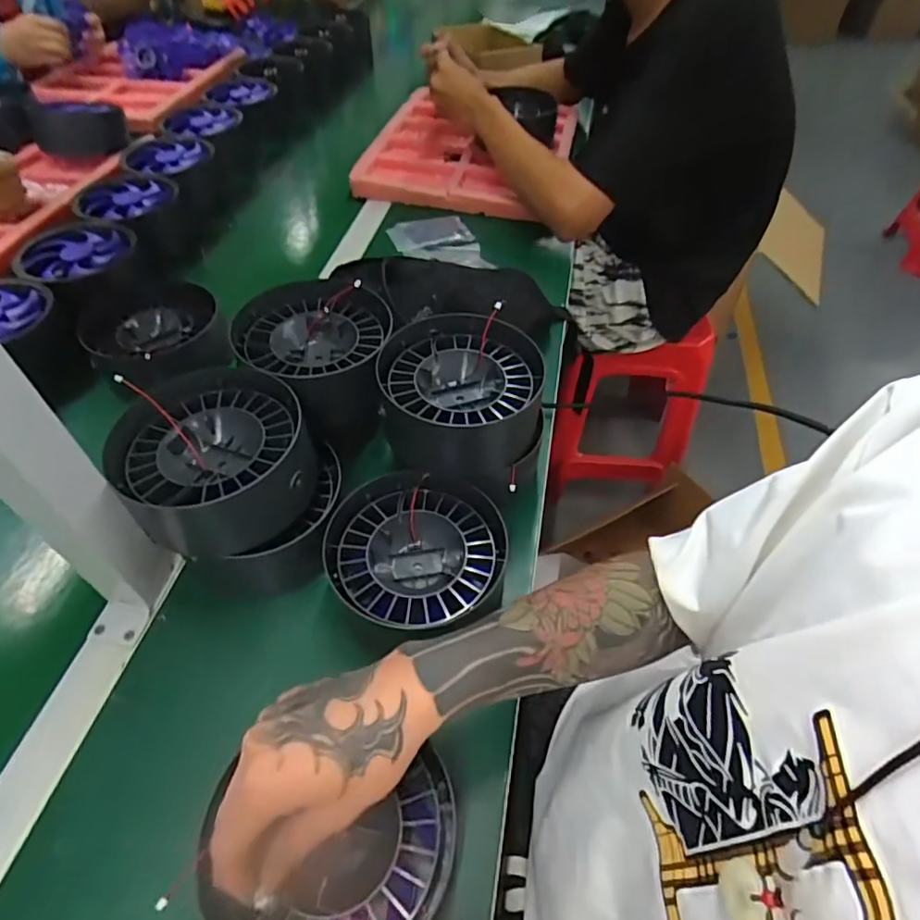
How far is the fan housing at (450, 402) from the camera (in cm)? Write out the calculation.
Edge pixels: (487, 317), (487, 491)
Actual span ≈ 15.2 cm
Span in pixels = 491 − 317 = 174 px
Focal length ≈ 560 px
Depth = focal length × actual span ÷ span in pixels = 560 × 15.2 ÷ 174 = 48.9 cm
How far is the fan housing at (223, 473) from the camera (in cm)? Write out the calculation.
Edge pixels: (102, 462), (319, 462)
Actual span ≈ 16.8 cm
Span in pixels = 319 − 102 = 217 px
Depth = focal length × actual span ÷ span in pixels = 560 × 16.8 ÷ 217 = 43.4 cm
